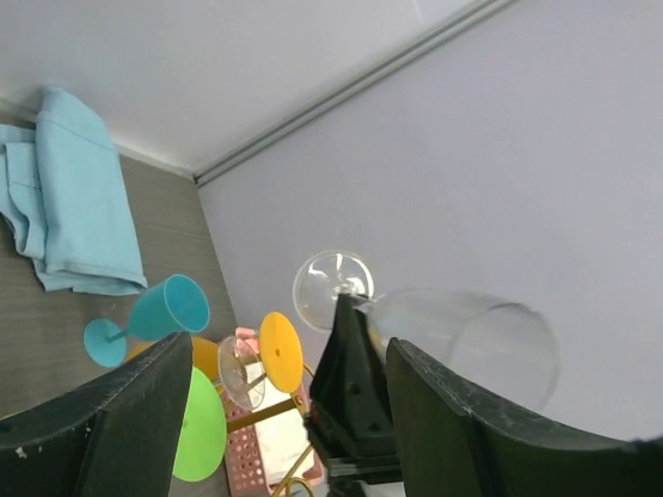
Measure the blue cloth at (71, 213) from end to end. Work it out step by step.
Real size ≈ 27.3 cm
Edge pixels: (30, 129), (111, 294)
Apparent size = √((111 - 30)² + (294 - 129)²) = 184 px
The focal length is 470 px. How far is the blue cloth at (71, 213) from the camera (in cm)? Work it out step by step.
Distance = focal length · real size / apparent size = 470 · 27.3 / 184 = 69.7 cm
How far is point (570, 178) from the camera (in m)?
0.803
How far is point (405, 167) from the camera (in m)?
0.928
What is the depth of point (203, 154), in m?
1.059
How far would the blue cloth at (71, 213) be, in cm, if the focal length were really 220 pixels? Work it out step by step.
Distance = focal length · real size / apparent size = 220 · 27.3 / 184 = 32.6 cm
